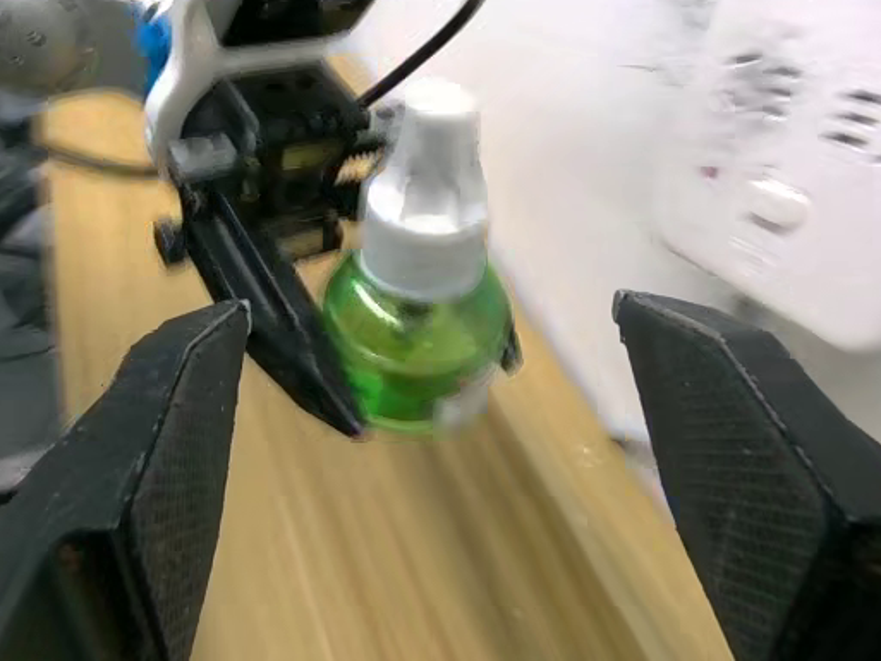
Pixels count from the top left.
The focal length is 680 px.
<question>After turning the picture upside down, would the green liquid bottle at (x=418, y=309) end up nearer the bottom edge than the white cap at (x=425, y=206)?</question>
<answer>no</answer>
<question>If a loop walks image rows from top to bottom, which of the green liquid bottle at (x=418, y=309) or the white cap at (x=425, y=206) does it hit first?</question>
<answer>the white cap</answer>
